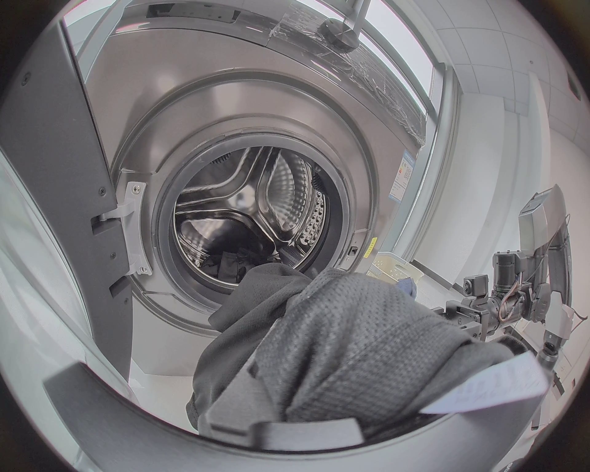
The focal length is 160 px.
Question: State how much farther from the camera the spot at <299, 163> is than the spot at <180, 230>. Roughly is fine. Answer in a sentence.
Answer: It's 8 cm farther away.

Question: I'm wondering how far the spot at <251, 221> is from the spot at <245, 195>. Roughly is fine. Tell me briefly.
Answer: Somewhere around 9 cm.

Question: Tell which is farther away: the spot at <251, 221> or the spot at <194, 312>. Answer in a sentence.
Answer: I think the spot at <251, 221>.

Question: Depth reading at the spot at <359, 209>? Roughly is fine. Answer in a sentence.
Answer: I'd estimate 29 cm.

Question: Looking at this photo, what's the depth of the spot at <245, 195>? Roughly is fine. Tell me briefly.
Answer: 47 cm, roughly.

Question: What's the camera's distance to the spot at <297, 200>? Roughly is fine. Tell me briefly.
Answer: Somewhere near 58 cm.

